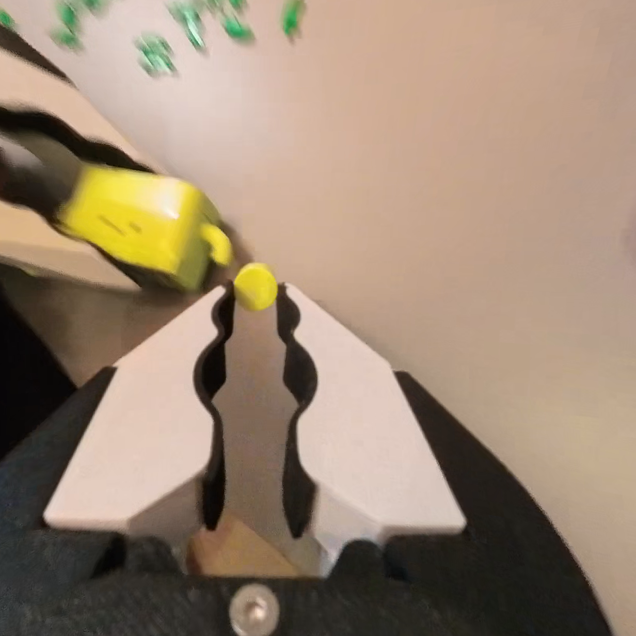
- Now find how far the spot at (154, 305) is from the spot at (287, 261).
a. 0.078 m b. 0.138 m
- a
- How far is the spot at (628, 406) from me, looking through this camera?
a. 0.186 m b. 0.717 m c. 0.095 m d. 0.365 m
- a
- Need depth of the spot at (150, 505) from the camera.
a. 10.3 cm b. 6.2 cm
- b
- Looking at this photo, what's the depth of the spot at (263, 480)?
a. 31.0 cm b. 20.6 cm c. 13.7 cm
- b
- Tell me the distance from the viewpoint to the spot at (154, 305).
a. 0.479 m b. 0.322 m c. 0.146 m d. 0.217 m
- d
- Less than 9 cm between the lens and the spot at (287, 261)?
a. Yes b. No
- b
